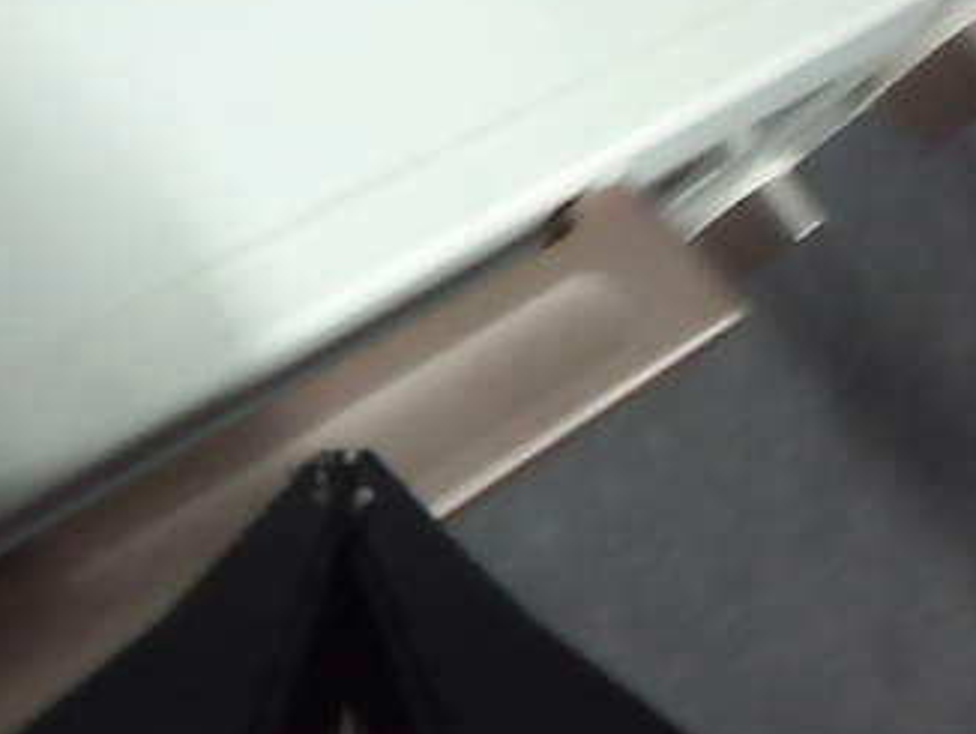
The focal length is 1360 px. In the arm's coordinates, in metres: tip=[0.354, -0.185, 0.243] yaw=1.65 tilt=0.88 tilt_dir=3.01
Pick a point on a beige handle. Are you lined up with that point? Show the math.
Beige handle: pixel (561, 343)
Where the gripper would land if lowered vertically: (291, 615)
Offset right in the image: about 0.037 m
Offset up in the image: about 0.038 m
Image right, in the arm's axes = (cos(yaw), sin(yaw)) = (cos(1.65), sin(1.65)) = (-0.079, 0.997)
Image up, in the arm's axes = (-sin(yaw), cos(yaw)) = (-0.997, -0.079)
Move = offset right * image right + offset up * image up = 0.037 * (-0.079, 0.997) + 0.038 * (-0.997, -0.079) = (-0.041, 0.034) m
Goal = tip + move = (0.354, -0.185) + (-0.041, 0.034) = (0.313, -0.151) m
Distance to move = sqrt((-0.041)^2 + 0.034^2) = 0.053 m
Lined up (within 0.02 m)? 0.053 >= 0.02, so no
